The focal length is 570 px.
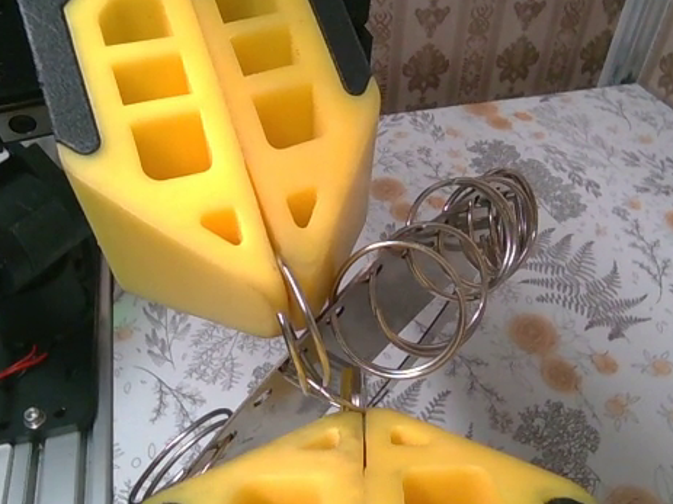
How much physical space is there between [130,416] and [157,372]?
3.7cm

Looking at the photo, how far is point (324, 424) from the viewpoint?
0.085 m

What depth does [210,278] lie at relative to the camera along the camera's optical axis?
0.085 meters

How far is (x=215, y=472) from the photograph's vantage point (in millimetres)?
73

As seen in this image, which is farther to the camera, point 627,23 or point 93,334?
point 627,23

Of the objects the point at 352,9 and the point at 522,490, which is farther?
the point at 352,9

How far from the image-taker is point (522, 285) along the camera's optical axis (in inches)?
19.49

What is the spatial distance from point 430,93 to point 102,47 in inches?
29.41

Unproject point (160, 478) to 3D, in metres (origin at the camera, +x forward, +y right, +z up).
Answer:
(0.352, -0.106, -0.136)

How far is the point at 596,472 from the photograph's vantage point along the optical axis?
374 mm

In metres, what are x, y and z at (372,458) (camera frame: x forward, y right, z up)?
(0.075, 0.005, -0.027)

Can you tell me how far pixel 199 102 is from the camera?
0.283 feet

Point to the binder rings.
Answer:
(268, 394)

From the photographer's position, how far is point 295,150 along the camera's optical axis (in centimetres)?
8.8

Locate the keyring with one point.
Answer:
(310,328)

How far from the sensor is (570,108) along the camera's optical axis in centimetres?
72.5

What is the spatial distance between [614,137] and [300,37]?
0.685m

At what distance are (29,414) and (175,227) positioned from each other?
1.231 feet

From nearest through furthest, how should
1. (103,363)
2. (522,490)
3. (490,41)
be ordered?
(522,490)
(103,363)
(490,41)
